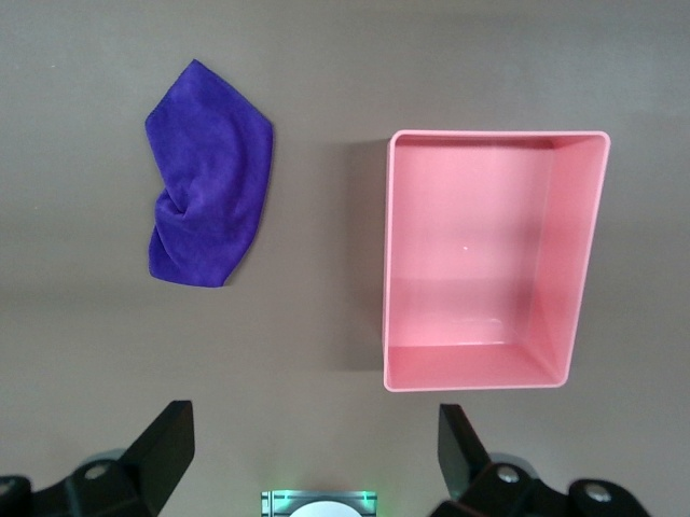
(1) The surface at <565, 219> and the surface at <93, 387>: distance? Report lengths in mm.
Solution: 714 mm.
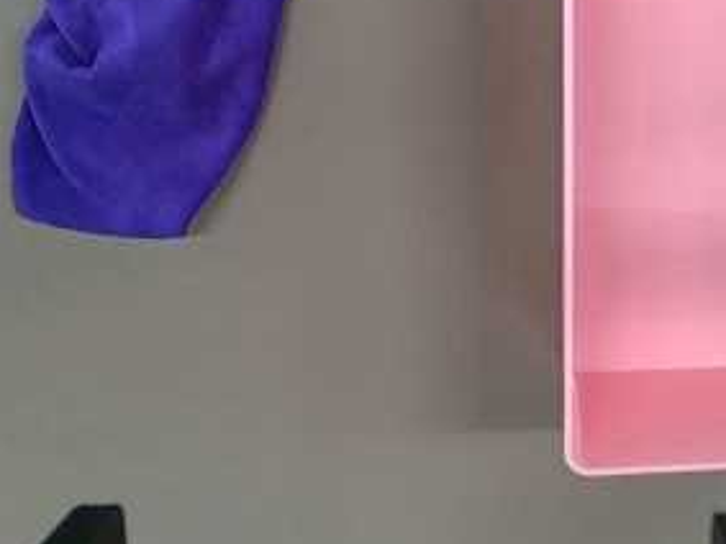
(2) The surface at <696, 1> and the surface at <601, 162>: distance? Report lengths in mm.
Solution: 108 mm.
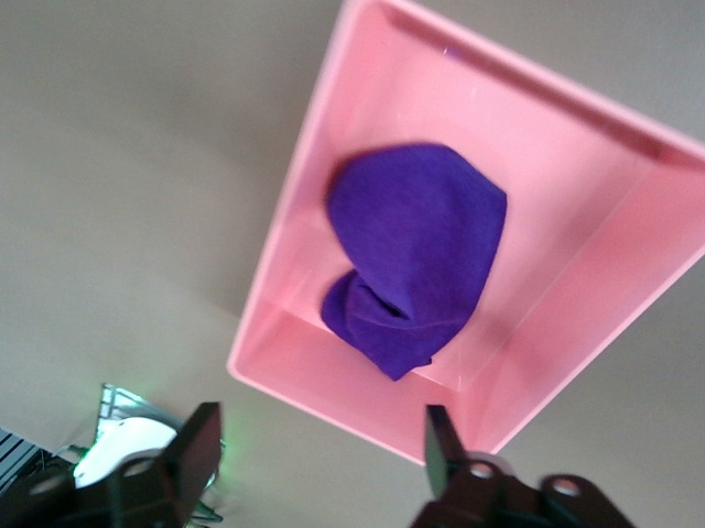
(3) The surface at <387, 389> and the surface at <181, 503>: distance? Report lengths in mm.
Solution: 334 mm.
